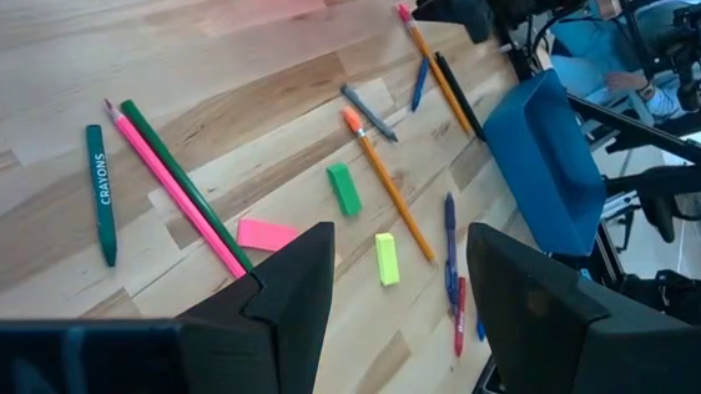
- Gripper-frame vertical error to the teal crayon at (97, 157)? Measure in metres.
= 0.021 down
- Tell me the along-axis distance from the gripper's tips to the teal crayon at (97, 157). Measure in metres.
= 0.141
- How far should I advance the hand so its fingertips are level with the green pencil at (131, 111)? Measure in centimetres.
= 17.1
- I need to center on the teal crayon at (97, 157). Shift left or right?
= left
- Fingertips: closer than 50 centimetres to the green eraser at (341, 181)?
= Yes.
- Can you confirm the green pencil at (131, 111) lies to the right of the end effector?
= No.
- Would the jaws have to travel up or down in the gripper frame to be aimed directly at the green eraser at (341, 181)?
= down
